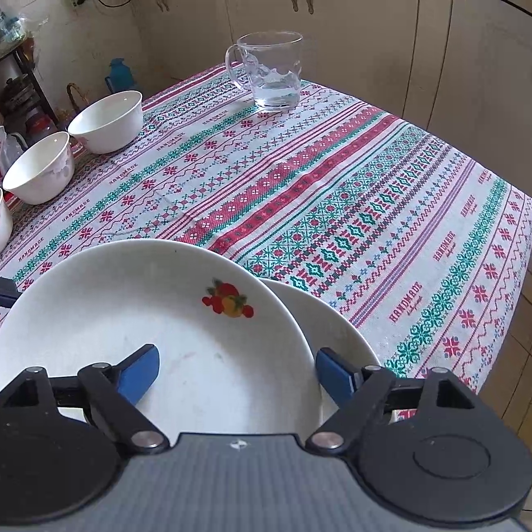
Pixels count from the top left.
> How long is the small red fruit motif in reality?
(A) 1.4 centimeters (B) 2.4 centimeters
(B) 2.4 centimeters
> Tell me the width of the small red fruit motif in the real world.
1.5 centimeters
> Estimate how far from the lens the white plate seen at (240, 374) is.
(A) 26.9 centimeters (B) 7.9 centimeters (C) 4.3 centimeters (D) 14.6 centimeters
(D) 14.6 centimeters
